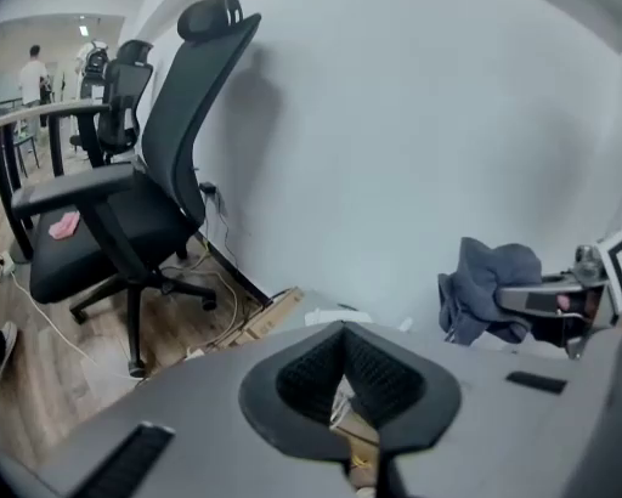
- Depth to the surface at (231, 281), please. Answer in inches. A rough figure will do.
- The camera is 37 inches from the surface at (231, 281).
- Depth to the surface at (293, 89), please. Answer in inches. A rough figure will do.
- The camera is 16 inches from the surface at (293, 89).
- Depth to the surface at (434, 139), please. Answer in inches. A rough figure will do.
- The camera is 11 inches from the surface at (434, 139).
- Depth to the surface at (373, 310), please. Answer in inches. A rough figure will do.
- The camera is 21 inches from the surface at (373, 310).
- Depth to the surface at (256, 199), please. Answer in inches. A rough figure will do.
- The camera is 25 inches from the surface at (256, 199).
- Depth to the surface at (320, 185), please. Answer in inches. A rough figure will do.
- The camera is 19 inches from the surface at (320, 185).
